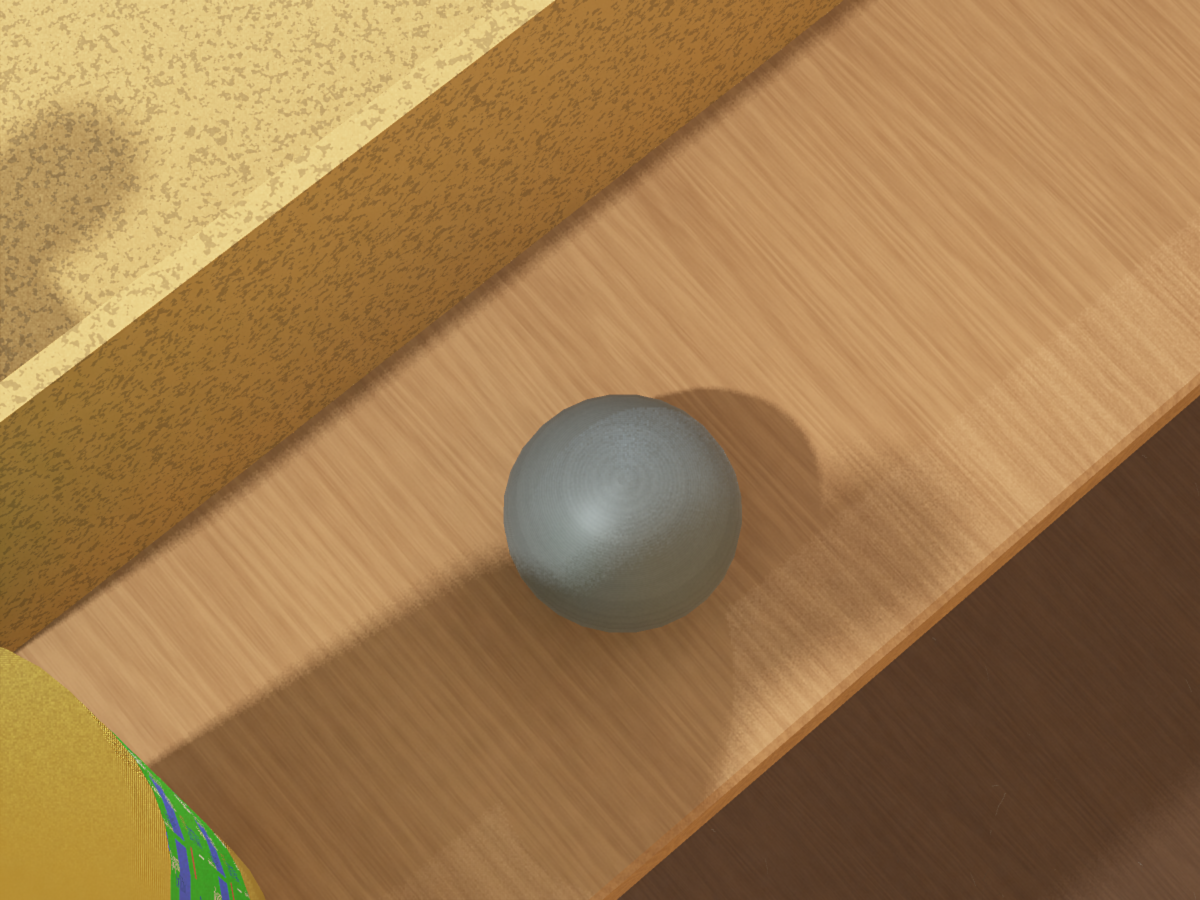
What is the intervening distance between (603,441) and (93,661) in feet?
0.465

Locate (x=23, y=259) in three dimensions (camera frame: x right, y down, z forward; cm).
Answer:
(-14.8, -4.9, 61.7)

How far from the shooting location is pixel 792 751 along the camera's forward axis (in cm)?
122.4

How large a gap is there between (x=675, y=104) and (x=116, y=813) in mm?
287

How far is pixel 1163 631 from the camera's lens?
1244 mm

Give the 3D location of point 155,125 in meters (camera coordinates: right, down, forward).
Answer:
(-0.116, -0.085, 0.628)

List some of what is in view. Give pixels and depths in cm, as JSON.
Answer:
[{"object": "ball", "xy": [622, 513], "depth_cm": 54.2}]

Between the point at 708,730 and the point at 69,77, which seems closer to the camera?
the point at 708,730

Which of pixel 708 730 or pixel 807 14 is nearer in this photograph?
pixel 708 730

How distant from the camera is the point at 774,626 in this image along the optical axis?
591 millimetres

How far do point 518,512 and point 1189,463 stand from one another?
0.788 meters

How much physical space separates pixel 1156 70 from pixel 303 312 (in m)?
0.243

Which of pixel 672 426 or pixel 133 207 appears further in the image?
pixel 133 207

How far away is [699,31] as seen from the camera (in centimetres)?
58.5

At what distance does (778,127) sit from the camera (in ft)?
2.072

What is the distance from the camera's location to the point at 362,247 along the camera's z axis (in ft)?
1.778

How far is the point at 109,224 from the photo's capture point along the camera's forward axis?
0.620m

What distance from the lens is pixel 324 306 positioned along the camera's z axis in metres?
0.554
